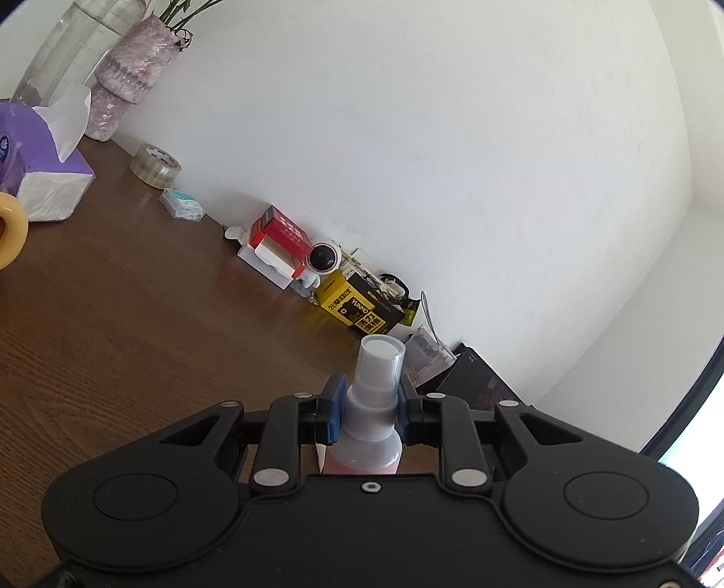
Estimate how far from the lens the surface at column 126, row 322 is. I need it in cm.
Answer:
24.0 cm
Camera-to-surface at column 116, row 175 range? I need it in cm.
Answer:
38.1 cm
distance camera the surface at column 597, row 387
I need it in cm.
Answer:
123.6 cm
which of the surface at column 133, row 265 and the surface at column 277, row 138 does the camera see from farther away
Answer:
The surface at column 277, row 138
